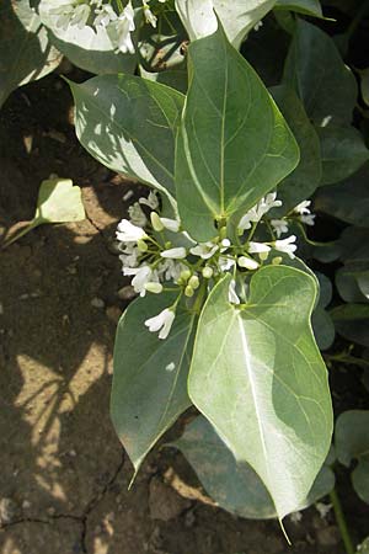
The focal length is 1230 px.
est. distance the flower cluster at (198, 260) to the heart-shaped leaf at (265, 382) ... 0.065 m.
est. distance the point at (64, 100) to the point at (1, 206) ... 0.070 m.
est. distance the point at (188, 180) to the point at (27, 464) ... 0.236 m.
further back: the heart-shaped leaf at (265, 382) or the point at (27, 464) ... The point at (27, 464).
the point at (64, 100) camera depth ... 0.676 m.
